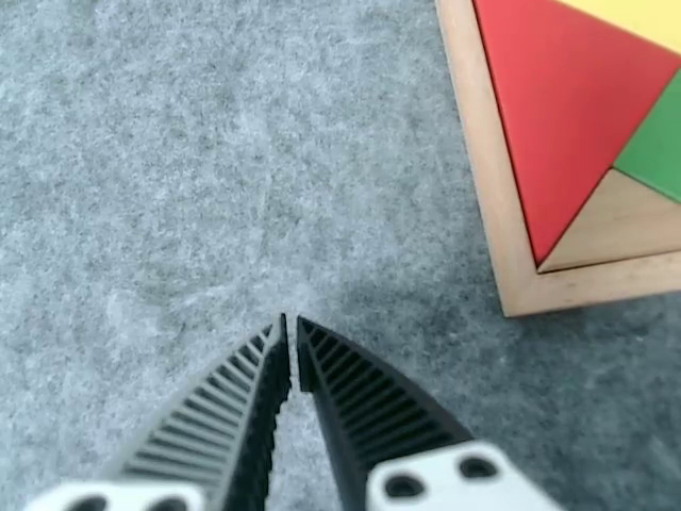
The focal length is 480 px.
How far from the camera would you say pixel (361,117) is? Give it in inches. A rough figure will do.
6 inches
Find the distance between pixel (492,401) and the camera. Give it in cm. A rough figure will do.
13 centimeters
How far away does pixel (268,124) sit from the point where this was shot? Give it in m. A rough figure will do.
0.16 meters
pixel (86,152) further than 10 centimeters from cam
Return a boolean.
True
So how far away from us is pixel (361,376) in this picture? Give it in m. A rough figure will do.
0.10 meters
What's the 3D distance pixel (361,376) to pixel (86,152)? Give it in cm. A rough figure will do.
14 centimeters
